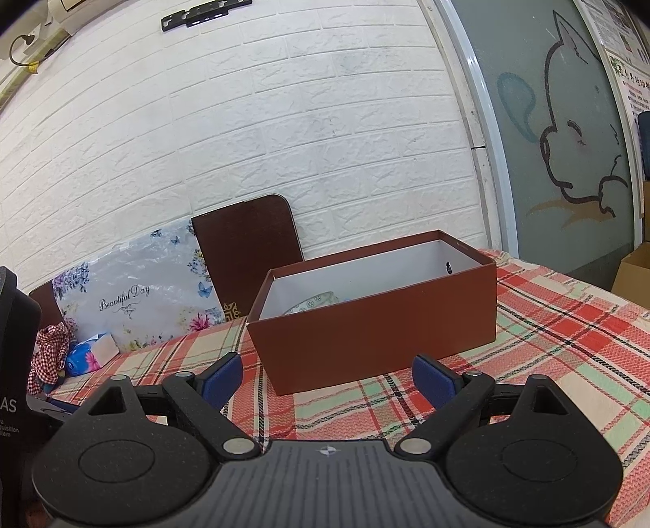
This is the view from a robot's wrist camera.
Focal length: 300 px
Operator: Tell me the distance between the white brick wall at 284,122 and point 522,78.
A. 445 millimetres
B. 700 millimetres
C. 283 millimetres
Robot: B
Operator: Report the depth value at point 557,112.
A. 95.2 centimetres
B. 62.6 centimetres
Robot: B
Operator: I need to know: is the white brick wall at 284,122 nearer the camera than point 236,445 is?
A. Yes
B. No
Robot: B
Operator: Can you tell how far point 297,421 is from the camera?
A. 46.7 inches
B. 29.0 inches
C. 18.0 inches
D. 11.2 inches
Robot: D
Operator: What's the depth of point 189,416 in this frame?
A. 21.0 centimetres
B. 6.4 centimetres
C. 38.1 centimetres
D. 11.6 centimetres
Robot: B
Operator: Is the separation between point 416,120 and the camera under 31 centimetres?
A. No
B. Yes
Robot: A
